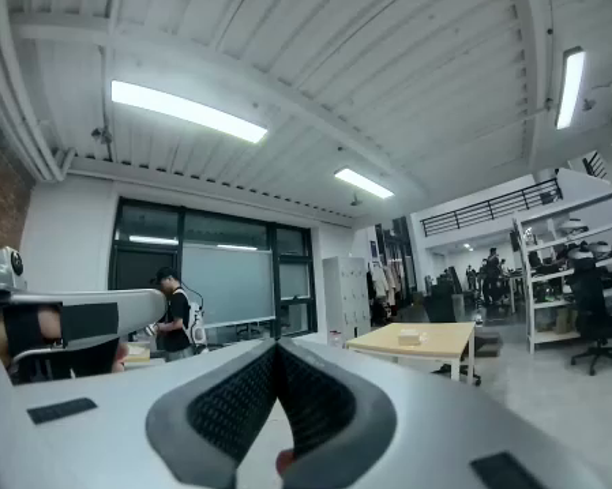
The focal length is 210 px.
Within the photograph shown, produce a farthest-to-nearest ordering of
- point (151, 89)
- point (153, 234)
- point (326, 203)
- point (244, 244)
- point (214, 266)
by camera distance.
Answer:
1. point (326, 203)
2. point (244, 244)
3. point (214, 266)
4. point (153, 234)
5. point (151, 89)

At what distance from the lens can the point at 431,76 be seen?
4.403 feet

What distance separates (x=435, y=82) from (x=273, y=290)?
11.663 feet

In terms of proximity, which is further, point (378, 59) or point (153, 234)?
point (153, 234)

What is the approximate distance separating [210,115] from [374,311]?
4946mm

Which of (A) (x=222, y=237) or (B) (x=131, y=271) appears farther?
(A) (x=222, y=237)

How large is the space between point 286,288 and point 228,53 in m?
3.496

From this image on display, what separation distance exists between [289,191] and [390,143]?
1.703m

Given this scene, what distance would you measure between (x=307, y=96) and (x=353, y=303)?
3.387 metres

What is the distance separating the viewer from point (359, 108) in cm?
172.0

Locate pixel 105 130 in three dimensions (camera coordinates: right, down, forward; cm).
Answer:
(-156.9, -91.7, 105.9)

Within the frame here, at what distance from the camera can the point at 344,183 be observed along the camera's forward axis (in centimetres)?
317.8

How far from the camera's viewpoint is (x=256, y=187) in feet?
10.090

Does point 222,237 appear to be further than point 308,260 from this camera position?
No

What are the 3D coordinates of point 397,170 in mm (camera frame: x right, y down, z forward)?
(1237, -970, 2602)

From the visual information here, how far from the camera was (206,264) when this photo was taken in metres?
2.883

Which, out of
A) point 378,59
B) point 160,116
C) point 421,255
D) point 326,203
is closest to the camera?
point 378,59

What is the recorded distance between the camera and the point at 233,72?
1.080 meters

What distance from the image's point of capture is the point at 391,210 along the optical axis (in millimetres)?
4250

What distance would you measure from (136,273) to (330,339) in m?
3.171

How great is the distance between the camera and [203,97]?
137.4 cm

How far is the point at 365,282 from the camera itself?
4.175m

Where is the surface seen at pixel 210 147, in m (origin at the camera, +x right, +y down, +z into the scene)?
(-1.052, -1.091, 2.025)
